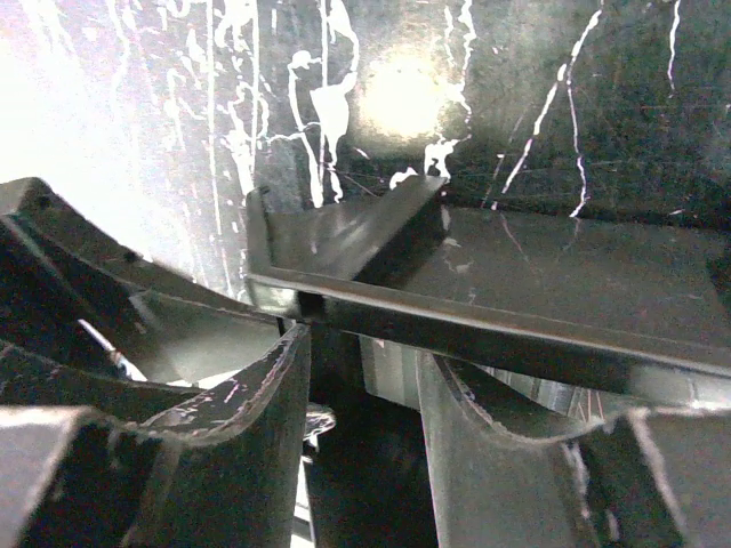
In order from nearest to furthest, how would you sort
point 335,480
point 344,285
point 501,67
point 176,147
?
point 344,285, point 501,67, point 335,480, point 176,147

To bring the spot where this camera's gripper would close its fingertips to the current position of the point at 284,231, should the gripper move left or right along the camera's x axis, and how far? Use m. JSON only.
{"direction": "left", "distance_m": 0.025}

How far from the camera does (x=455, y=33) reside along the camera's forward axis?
0.130 metres

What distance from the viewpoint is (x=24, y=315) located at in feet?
0.451

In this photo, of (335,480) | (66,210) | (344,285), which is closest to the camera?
(344,285)

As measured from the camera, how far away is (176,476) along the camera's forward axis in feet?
0.163

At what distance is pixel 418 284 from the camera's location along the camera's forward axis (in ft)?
0.375

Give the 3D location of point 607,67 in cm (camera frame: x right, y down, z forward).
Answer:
(6.3, -5.6, 11.8)

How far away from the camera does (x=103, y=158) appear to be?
227 millimetres

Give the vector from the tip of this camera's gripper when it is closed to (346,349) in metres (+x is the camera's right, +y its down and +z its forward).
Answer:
(-0.008, 0.010, 0.035)

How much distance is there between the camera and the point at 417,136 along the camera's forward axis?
0.492 feet

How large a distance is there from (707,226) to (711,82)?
39 millimetres

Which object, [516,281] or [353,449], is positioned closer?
[516,281]

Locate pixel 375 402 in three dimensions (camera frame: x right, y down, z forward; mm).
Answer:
(2, 55, 200)

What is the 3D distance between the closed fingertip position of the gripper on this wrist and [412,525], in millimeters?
67

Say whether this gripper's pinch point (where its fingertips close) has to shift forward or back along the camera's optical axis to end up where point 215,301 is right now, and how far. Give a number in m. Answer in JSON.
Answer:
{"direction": "forward", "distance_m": 0.025}

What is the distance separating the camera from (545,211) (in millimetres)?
143

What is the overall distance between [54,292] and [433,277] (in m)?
0.130

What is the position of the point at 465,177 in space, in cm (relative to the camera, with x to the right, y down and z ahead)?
(3.2, -3.4, 15.0)

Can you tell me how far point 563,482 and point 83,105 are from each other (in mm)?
255

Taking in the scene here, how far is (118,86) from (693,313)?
0.231m

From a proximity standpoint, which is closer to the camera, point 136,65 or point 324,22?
point 324,22

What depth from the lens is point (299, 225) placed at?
144 millimetres

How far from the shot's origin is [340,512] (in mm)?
161

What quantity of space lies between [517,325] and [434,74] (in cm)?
8.8

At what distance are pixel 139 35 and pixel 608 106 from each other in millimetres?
178

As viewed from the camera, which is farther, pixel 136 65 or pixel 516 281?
pixel 136 65
